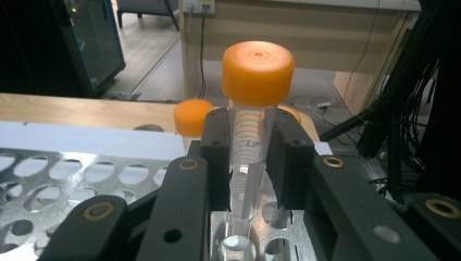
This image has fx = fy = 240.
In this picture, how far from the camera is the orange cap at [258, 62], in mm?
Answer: It's roughly 58 mm from the lens.
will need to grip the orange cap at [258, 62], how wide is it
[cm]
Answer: 2 cm or so.
